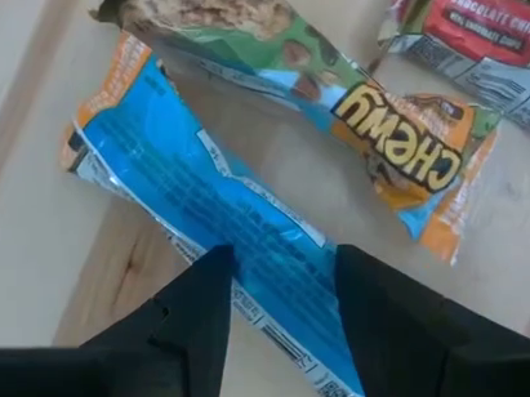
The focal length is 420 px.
How far does the hand have to reach forward to get level with the tan Chewy bar @ [348, 85]?
0.6 centimetres
From the end effector's own viewpoint, up or down to point at the tan Chewy bar @ [348, 85]?
A: up
B: down
A
How far laterally do the gripper fingers have to travel to be aligned with the tan Chewy bar @ [348, 85]?
right: 1.4 centimetres
